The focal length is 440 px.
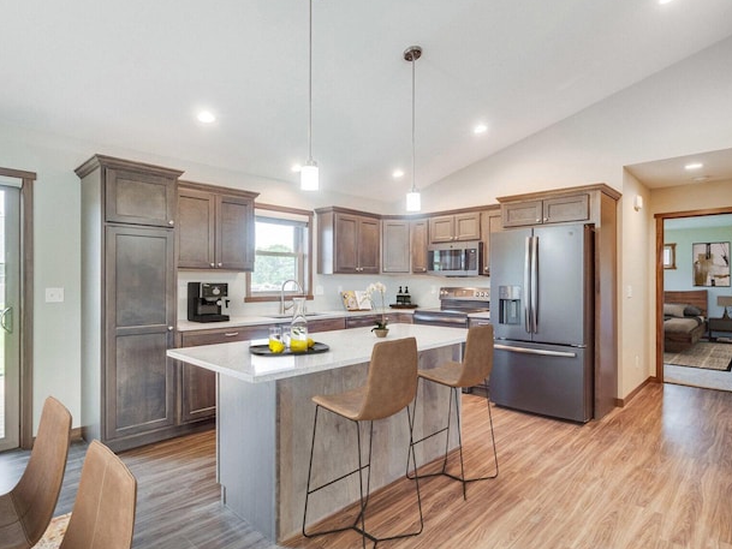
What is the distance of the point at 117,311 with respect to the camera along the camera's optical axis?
328cm

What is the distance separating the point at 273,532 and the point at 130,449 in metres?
1.75

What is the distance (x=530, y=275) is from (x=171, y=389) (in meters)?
3.33

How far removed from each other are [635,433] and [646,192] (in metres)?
3.11

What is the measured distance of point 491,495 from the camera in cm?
268

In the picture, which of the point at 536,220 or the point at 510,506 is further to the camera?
the point at 536,220

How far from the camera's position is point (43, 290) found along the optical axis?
3.40 metres

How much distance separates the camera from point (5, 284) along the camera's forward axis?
3.33 metres

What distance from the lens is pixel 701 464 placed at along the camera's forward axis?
3099mm

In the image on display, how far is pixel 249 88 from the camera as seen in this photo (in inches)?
132

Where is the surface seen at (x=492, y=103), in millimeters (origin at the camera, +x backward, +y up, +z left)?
(-4189, 1647, -1219)

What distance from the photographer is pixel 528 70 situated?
376 centimetres

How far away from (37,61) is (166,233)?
134 centimetres

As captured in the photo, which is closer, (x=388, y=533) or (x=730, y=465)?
(x=388, y=533)

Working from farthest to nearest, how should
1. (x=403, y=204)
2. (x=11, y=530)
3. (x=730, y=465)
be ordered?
(x=403, y=204)
(x=730, y=465)
(x=11, y=530)

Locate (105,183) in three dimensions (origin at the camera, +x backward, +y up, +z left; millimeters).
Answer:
(-3221, 668, 1905)

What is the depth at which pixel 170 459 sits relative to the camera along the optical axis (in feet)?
10.5

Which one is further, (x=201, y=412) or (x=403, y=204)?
(x=403, y=204)

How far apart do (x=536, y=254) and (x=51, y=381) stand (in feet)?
14.0

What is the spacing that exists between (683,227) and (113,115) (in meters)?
10.4

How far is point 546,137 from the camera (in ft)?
16.1

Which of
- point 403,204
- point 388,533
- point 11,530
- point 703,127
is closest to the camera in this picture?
point 11,530

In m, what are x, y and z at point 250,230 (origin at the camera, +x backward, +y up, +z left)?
(-4.41, 0.45, 1.16)
